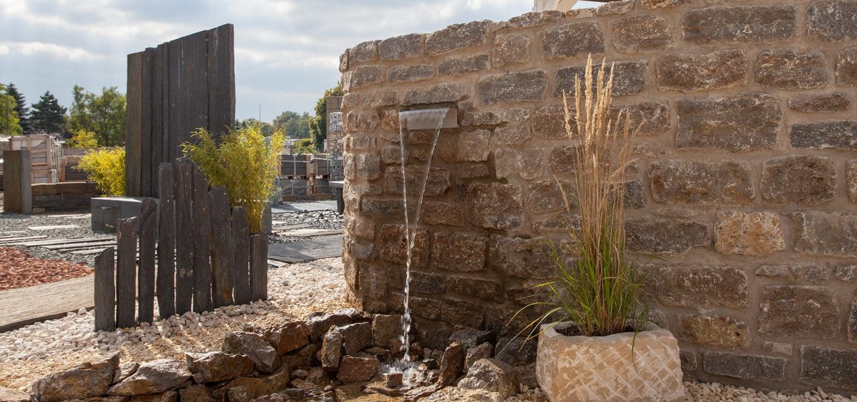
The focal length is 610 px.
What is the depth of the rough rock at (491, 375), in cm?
280.9
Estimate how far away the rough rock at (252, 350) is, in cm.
317.2
